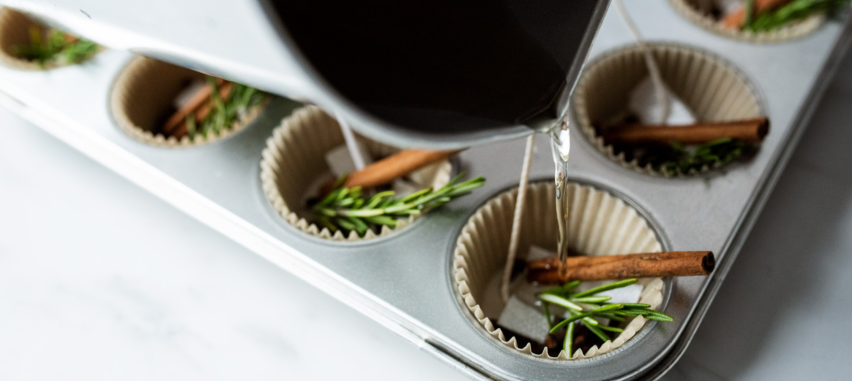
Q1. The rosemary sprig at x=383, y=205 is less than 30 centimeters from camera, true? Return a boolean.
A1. true

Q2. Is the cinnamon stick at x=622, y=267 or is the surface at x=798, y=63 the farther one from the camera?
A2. the surface at x=798, y=63

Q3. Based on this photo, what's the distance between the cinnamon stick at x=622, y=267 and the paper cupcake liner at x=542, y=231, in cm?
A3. 5 centimeters

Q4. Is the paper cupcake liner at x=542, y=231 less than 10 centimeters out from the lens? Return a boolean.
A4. false

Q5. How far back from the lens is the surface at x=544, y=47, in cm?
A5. 15 centimeters

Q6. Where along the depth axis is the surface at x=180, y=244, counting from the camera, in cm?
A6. 26 centimeters

